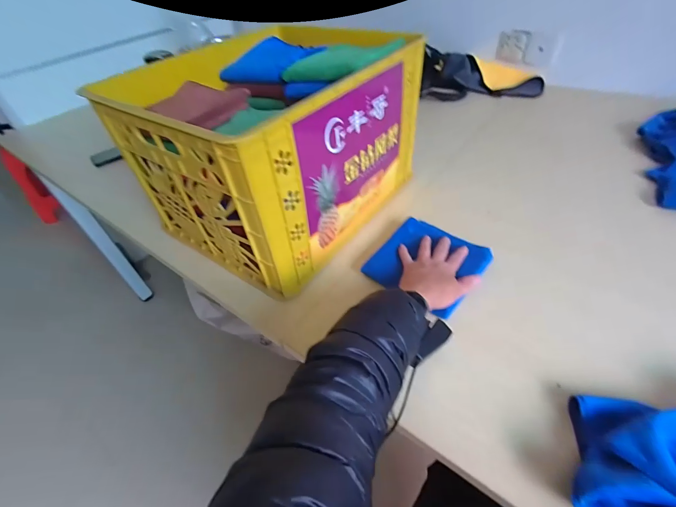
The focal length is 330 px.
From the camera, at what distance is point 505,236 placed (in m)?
0.67

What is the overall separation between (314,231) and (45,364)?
13.99 inches

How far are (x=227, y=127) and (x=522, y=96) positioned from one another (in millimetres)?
1023

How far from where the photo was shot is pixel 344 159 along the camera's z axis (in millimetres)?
523

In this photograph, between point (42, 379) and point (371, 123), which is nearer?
point (42, 379)

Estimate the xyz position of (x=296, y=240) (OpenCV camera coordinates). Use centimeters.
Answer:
(-6.4, -2.0, 51.3)

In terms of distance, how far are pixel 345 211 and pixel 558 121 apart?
2.509 ft

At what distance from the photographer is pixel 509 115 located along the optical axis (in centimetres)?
100.3

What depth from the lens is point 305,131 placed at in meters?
0.43

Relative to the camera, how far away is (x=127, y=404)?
43.8cm

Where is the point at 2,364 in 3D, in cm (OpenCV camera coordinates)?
(-27.0, 8.9, 26.7)

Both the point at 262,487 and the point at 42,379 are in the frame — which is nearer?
the point at 262,487

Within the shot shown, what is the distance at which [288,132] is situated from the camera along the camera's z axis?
41.2cm

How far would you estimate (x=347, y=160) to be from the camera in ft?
1.75

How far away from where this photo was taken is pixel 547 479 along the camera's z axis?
0.35 m

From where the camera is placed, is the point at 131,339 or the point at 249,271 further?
the point at 249,271

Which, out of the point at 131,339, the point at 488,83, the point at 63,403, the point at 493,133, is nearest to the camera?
the point at 63,403

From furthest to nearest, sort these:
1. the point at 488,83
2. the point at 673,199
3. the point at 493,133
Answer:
the point at 488,83
the point at 493,133
the point at 673,199

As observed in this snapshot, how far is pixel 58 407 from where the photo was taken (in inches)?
13.36

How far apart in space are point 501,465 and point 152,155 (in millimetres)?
629

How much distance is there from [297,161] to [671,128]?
3.262ft

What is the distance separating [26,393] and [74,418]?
0.08 metres

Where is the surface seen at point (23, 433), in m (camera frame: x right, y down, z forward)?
(-0.285, 0.163, 0.300)
